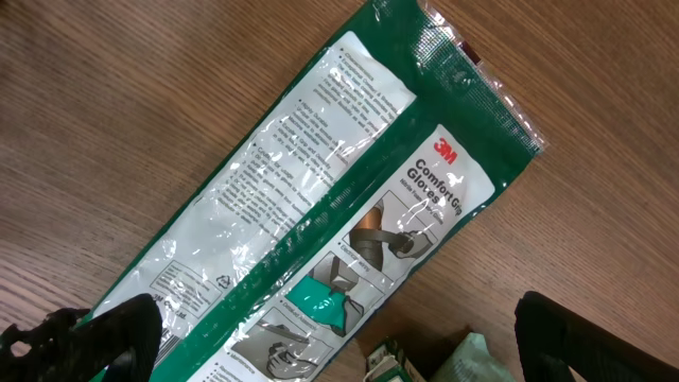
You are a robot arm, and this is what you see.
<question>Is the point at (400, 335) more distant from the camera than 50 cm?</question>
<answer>No</answer>
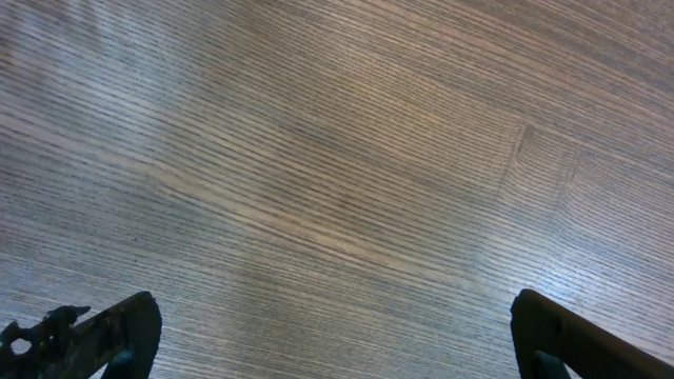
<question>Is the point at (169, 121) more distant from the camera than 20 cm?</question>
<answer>No</answer>
